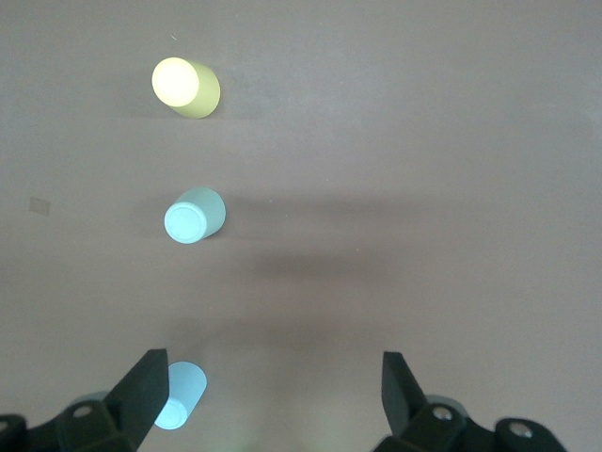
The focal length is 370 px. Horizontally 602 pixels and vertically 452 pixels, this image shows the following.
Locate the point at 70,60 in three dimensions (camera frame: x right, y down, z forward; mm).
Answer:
(-326, -233, 504)

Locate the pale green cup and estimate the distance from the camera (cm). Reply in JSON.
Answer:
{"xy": [193, 216], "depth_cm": 47.2}

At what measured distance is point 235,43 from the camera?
1.646ft

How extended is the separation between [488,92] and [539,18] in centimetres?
11.4

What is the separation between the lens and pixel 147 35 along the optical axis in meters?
0.498

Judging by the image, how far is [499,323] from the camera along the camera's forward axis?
1.983 feet

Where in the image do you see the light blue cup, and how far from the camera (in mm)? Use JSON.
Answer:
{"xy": [180, 395], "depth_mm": 530}

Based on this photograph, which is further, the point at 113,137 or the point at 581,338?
the point at 581,338

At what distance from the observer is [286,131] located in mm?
530

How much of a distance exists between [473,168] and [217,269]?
42.3 cm

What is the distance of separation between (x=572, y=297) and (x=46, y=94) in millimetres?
870

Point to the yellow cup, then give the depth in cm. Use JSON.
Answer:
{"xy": [185, 88], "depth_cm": 43.6}

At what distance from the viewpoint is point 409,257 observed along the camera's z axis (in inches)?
22.68

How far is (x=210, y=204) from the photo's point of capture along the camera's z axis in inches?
19.88

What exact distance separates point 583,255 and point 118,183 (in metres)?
0.738

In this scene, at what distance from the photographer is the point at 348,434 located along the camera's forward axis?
2.140ft

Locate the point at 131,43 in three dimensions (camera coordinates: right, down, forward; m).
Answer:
(-0.239, -0.255, 0.500)

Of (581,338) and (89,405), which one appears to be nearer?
(89,405)

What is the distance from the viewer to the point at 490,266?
58.1cm

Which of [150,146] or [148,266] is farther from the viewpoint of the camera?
[148,266]
